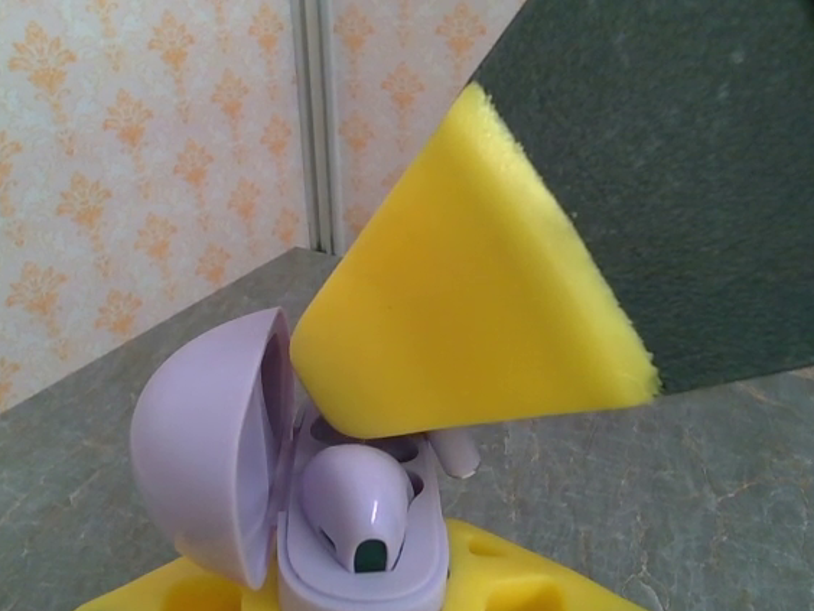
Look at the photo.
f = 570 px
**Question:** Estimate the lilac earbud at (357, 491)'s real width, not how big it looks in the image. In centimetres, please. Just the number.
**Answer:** 1.3

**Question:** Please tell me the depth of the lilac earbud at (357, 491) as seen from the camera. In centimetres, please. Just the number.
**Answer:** 6.5

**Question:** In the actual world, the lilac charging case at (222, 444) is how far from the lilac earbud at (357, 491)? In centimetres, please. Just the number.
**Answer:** 1.6

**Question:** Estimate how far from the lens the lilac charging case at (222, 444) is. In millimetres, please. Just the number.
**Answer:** 62

